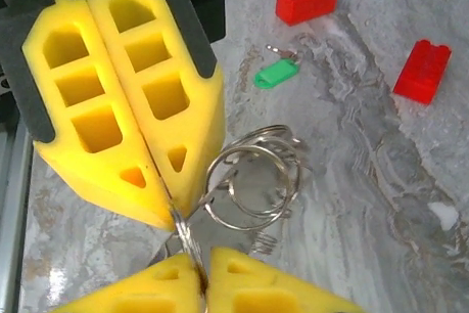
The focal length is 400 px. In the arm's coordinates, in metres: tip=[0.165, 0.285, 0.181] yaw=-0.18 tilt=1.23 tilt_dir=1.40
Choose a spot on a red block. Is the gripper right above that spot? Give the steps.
Red block: pixel (306, 0)
Where the gripper would land: below the picture
Error right in the picture: about 0.110 m
Error up in the picture: about 0.344 m
Picture right, in the arm's axes = (cos(yaw), sin(yaw)) = (cos(-0.18), sin(-0.18)) = (0.984, -0.179)
Picture up, in the arm's axes = (-sin(yaw), cos(yaw)) = (0.179, 0.984)
Move = error right * picture right + error up * picture up = 0.110 * (0.984, -0.179) + 0.344 * (0.179, 0.984) = (0.170, 0.319) m
Target = tip + move = (0.165, 0.285) + (0.170, 0.319) = (0.335, 0.604) m
Distance to move = sqrt(0.170^2 + 0.319^2) = 0.361 m
Lined up (within 0.02 m)? 0.361 >= 0.02, so no
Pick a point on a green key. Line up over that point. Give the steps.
Green key: pixel (275, 74)
Where the gripper would land: below the picture
Error right in the picture: about 0.068 m
Error up in the picture: about 0.257 m
Picture right, in the arm's axes = (cos(yaw), sin(yaw)) = (cos(-0.18), sin(-0.18)) = (0.984, -0.179)
Picture up, in the arm's axes = (-sin(yaw), cos(yaw)) = (0.179, 0.984)
Move = error right * picture right + error up * picture up = 0.068 * (0.984, -0.179) + 0.257 * (0.179, 0.984) = (0.113, 0.241) m
Target = tip + move = (0.165, 0.285) + (0.113, 0.241) = (0.278, 0.526) m
Distance to move = sqrt(0.113^2 + 0.241^2) = 0.266 m
Already lined up (within 0.02 m)? 0.266 >= 0.02, so no
